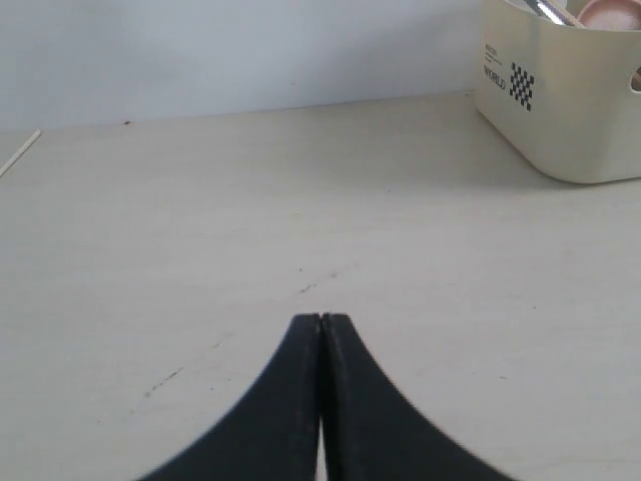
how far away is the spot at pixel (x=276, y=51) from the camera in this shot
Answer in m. ~0.619 m
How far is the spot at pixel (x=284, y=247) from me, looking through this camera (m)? ~0.423 m
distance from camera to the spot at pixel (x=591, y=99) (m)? ~0.404 m
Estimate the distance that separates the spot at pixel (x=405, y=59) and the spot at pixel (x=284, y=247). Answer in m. ~0.339 m
